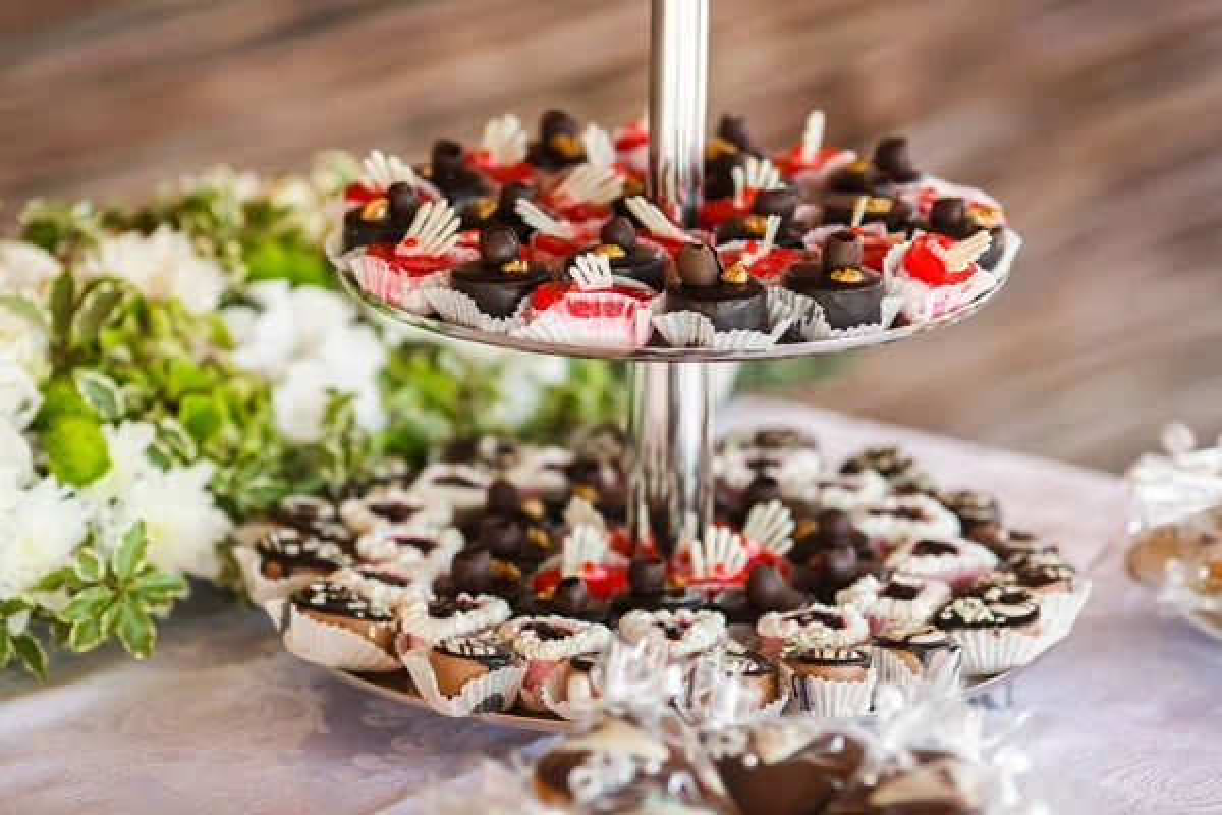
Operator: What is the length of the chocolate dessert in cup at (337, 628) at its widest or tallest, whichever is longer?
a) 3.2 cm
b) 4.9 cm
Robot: b
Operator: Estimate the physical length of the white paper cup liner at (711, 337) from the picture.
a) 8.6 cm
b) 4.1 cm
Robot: b
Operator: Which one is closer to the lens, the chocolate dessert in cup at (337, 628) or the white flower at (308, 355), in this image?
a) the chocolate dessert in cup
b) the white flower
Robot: a
